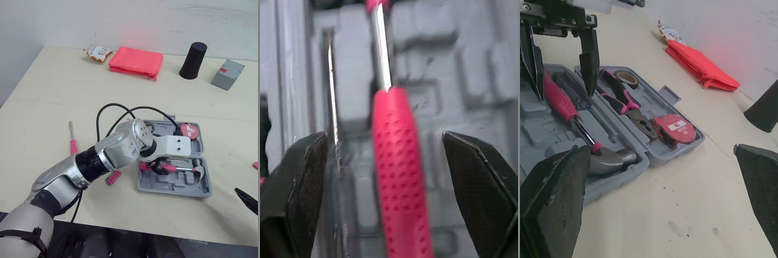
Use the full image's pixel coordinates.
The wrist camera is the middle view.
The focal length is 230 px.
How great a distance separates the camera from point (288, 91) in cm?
10.5

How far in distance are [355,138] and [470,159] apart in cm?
5.5

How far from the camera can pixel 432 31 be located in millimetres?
113

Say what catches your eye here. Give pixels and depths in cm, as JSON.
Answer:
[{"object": "hammer", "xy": [398, 178], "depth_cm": 9.0}]

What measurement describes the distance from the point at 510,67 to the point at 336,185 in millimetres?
104

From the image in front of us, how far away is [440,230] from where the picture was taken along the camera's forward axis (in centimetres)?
10.5

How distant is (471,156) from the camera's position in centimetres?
8.1

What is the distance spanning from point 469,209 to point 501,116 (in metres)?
0.052

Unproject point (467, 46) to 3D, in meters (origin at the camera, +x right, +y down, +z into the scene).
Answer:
(0.041, -0.043, 0.119)

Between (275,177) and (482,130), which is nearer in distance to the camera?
(275,177)

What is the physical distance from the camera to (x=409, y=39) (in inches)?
4.44

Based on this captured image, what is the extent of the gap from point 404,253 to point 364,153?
4.7 cm

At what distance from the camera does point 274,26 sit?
10.9 cm

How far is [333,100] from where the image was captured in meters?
0.107

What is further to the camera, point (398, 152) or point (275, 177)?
point (398, 152)

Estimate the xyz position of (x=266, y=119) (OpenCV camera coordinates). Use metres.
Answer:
(-0.059, -0.004, 0.105)

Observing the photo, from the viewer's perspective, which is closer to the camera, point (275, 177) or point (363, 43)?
point (275, 177)

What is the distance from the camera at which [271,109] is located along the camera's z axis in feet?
0.343
